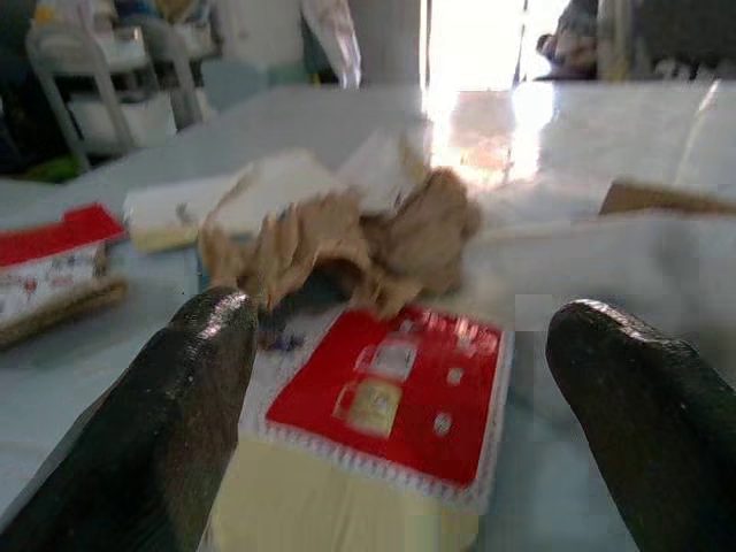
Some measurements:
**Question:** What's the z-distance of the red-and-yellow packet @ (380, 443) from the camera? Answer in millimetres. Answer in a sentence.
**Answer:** The red-and-yellow packet @ (380, 443) appears at a camera distance of 149mm.

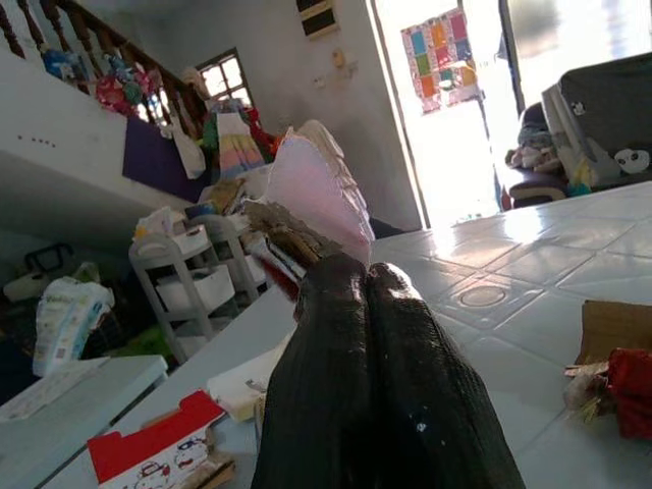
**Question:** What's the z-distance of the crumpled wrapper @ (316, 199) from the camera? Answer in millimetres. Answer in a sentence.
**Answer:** The crumpled wrapper @ (316, 199) appears at a camera distance of 117mm.

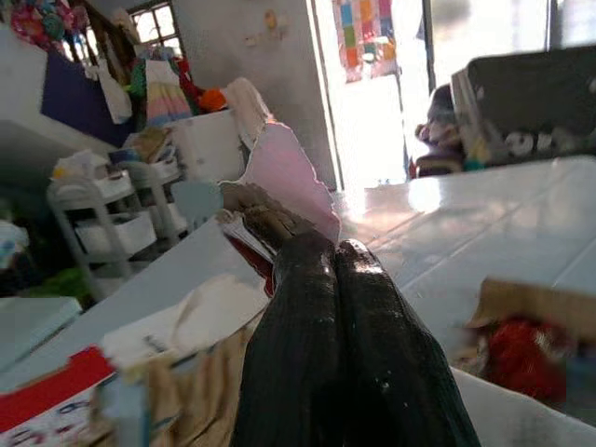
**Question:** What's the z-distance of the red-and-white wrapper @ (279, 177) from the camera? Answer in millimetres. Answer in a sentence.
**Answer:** The red-and-white wrapper @ (279, 177) appears at a camera distance of 109mm.

